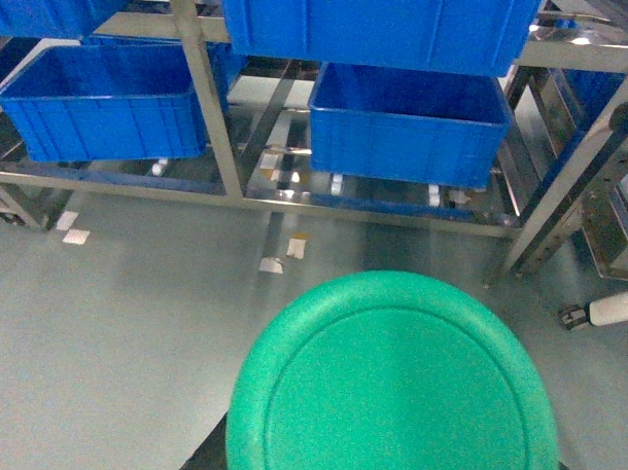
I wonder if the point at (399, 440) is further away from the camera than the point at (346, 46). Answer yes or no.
No
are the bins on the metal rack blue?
Yes, they're blue.
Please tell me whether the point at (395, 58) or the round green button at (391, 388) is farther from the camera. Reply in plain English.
Comparing the point at (395, 58) with the round green button at (391, 388), the object at greater depth is the point at (395, 58).
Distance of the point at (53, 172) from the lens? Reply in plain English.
From where the picture was taken, the point at (53, 172) is about 102.4 cm away.
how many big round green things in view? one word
One
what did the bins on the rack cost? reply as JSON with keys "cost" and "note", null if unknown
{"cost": null, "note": "can't tell the cost from the photo"}
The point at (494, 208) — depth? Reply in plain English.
From the lens, the point at (494, 208) is about 126.2 cm away.
